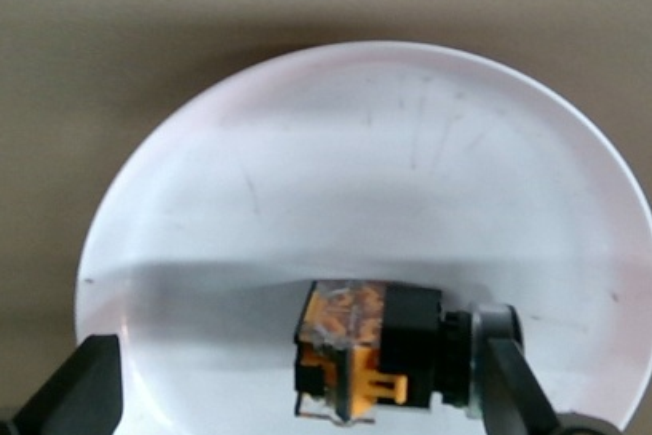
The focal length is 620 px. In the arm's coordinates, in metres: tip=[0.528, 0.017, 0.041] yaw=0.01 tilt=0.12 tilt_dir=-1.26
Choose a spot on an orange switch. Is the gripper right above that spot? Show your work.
Orange switch: pixel (368, 351)
Where the gripper would land: (309, 310)
Gap right in the picture ≈ 0.016 m
Gap up in the picture ≈ -0.007 m
Picture right, in the arm's axes = (cos(yaw), sin(yaw)) = (cos(0.01), sin(0.01)) = (1.000, 0.010)
Picture up, in the arm's axes = (-sin(yaw), cos(yaw)) = (-0.010, 1.000)
Move = gap right * picture right + gap up * picture up = 0.016 * (1.000, 0.010) + (-0.007) * (-0.010, 1.000) = (0.016, -0.007) m
New position = tip + move = (0.528, 0.017) + (0.016, -0.007) = (0.544, 0.010) m
Length of the move = sqrt(0.016^2 + (-0.007)^2) = 0.017 m
Lined up (within 0.02 m)? 0.017 < 0.02, so yes
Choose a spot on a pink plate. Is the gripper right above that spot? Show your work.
Pink plate: pixel (377, 159)
Where the gripper would land: (309, 310)
Gap right in the picture ≈ 0.022 m
Gap up in the picture ≈ 0.040 m
Picture right, in the arm's axes = (cos(yaw), sin(yaw)) = (cos(0.01), sin(0.01)) = (1.000, 0.010)
Picture up, in the arm's axes = (-sin(yaw), cos(yaw)) = (-0.010, 1.000)
Move = gap right * picture right + gap up * picture up = 0.022 * (1.000, 0.010) + 0.040 * (-0.010, 1.000) = (0.022, 0.040) m
New position = tip + move = (0.528, 0.017) + (0.022, 0.040) = (0.550, 0.057) m
Length of the move = sqrt(0.022^2 + 0.040^2) = 0.046 m
Lined up (within 0.02 m)? 0.046 >= 0.02, so no
